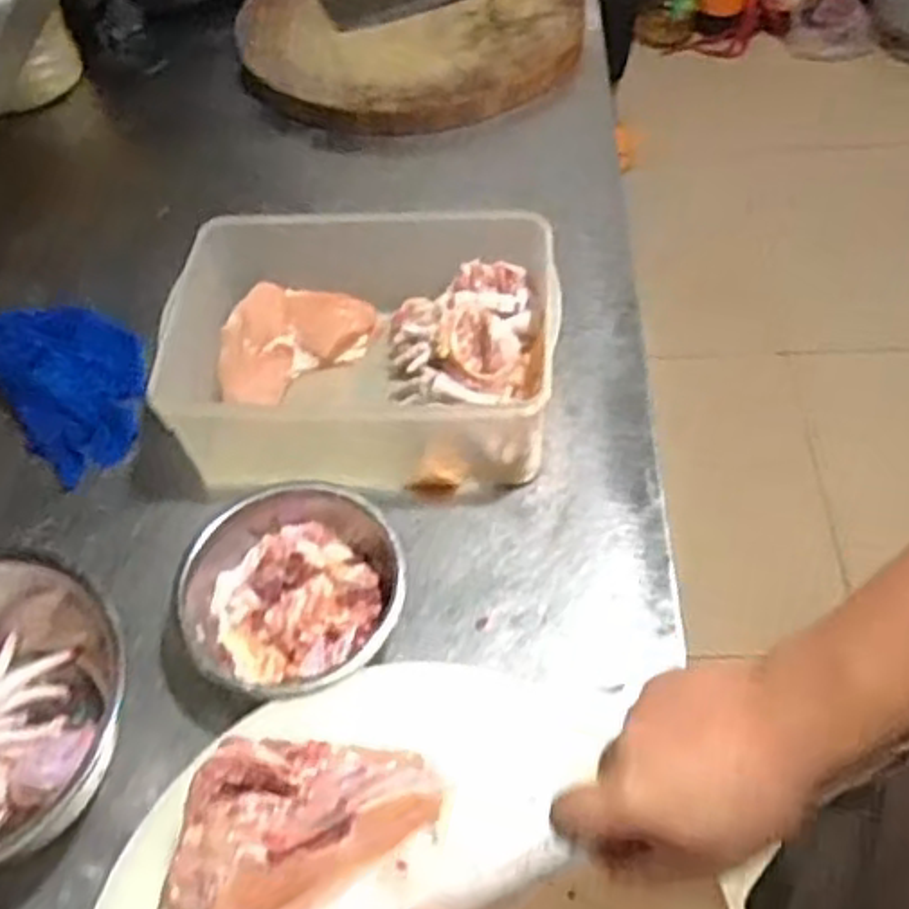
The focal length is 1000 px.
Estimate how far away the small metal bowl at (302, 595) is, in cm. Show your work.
Endpoints: (172, 596), (404, 596)
Real size ≈ 17.0 cm
Size in pixels = 404 − 172 = 232 px
Distance = focal length × real size ÷ size in pixels = 1000 × 17.0 ÷ 232 = 73.3 cm
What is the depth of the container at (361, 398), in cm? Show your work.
Endpoints: (153, 355), (554, 355)
Real size ≈ 33.8 cm
Size in pixels = 554 − 153 = 401 px
Distance = focal length × real size ÷ size in pixels = 1000 × 33.8 ÷ 401 = 84.3 cm
